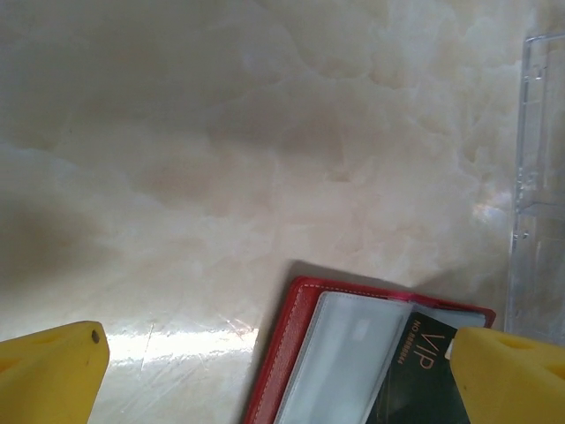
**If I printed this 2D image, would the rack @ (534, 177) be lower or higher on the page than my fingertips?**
higher

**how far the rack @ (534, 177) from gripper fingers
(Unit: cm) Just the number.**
21.5

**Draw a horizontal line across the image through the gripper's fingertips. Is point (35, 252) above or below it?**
above

